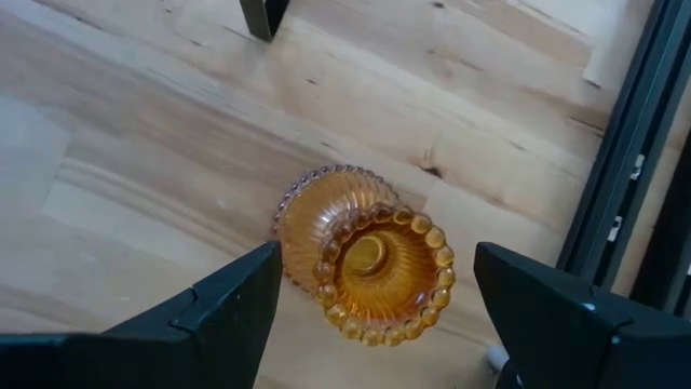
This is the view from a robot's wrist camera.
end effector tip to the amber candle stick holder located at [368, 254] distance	11 millimeters
